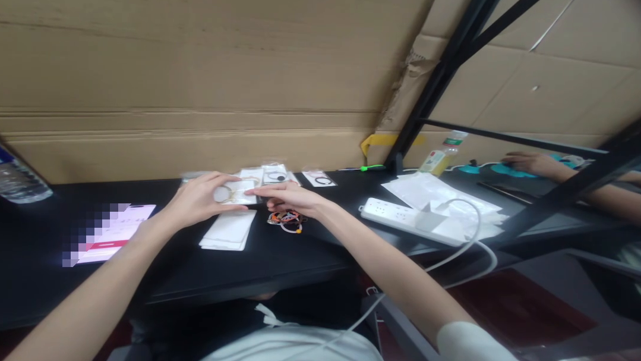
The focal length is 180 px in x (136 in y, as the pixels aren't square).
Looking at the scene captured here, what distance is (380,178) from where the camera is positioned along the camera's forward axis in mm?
656

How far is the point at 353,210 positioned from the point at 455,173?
1.785ft

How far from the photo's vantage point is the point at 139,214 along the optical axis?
1.042ft

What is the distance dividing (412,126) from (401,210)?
1.186ft

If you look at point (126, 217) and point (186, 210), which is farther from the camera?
point (126, 217)

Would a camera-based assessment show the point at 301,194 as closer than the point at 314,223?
Yes

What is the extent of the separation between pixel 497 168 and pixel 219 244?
98.0cm

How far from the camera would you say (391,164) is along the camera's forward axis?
2.261 feet

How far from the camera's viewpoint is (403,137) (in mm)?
643

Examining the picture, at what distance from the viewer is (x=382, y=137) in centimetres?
62.6

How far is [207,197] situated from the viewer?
275mm

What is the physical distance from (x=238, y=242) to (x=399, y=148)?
61.4cm

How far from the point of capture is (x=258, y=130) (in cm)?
48.4

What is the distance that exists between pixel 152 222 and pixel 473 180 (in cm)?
94.3

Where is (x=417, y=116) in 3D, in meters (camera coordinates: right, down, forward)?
(0.273, -0.244, 0.599)

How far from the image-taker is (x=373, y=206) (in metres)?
0.439

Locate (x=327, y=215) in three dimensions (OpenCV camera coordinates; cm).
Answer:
(1.1, 7.8, 31.1)

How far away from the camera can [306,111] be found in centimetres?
51.2

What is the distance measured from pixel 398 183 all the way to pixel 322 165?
0.239 meters

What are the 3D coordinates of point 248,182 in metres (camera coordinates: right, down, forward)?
(-0.149, 0.007, 0.356)
